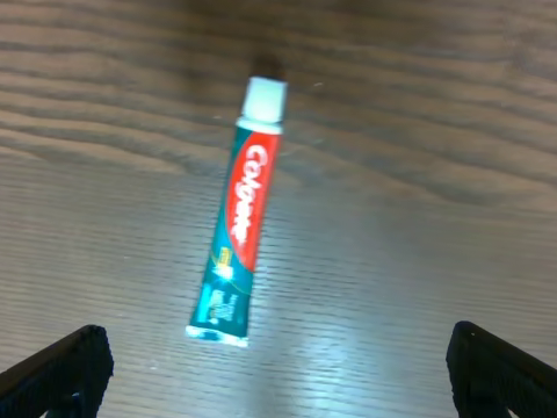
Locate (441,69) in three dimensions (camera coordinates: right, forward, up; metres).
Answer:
(0.078, 0.181, 0.067)

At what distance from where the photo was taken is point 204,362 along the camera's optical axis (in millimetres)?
226

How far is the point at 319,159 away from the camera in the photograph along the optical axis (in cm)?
19.3

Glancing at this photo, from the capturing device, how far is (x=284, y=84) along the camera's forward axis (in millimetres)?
171

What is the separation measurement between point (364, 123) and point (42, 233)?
0.602 ft

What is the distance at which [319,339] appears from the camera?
221 mm

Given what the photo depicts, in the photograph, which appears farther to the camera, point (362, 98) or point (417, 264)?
point (417, 264)

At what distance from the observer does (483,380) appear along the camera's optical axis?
0.265 feet

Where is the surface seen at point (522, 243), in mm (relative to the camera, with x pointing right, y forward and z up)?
(132, 205, -19)

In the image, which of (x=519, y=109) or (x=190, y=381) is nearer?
(x=519, y=109)

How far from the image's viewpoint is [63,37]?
0.583 ft

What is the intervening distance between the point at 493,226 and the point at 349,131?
9.4 cm

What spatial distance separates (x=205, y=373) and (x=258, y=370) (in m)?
0.03

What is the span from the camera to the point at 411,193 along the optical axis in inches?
7.78

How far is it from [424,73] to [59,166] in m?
0.19

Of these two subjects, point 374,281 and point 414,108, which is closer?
point 414,108

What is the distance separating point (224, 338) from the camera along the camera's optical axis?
0.21 meters

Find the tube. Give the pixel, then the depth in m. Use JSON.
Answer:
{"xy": [238, 215], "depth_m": 0.181}
